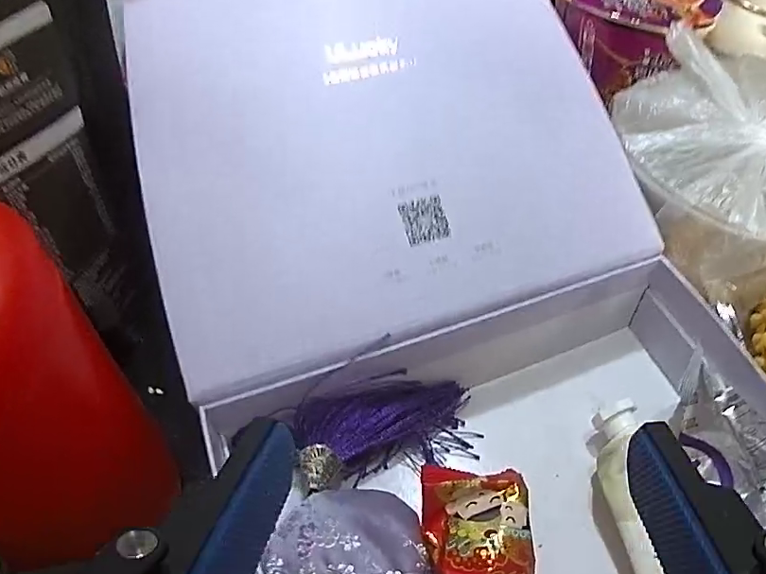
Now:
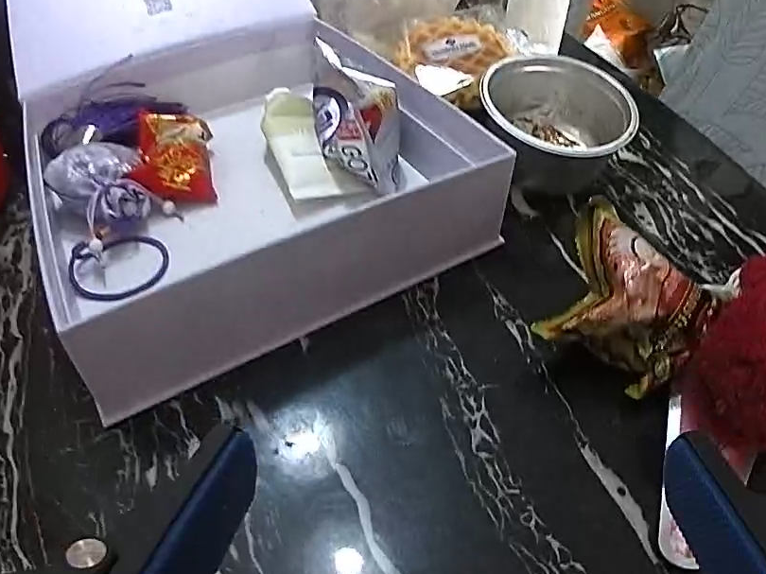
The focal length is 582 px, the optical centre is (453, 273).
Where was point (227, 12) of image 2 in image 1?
[540, 246]
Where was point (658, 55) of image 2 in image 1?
out of view
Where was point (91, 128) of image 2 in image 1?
[324, 449]
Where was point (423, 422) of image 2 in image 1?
out of view
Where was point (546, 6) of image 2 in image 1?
out of view
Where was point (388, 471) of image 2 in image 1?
out of view
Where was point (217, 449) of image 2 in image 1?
on the gripper
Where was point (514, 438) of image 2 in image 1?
out of view
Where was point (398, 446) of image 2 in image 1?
out of view
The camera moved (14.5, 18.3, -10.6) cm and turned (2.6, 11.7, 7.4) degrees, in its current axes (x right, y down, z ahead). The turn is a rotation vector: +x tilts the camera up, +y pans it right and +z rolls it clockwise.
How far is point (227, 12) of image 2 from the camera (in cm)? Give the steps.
Same point in image 1: (540, 246)
Lens distortion: too large to triangulate
Depth ~ 36.0 cm
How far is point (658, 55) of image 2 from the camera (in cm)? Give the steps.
Same point in image 1: out of view, so can't triangulate
Depth ~ 179.7 cm
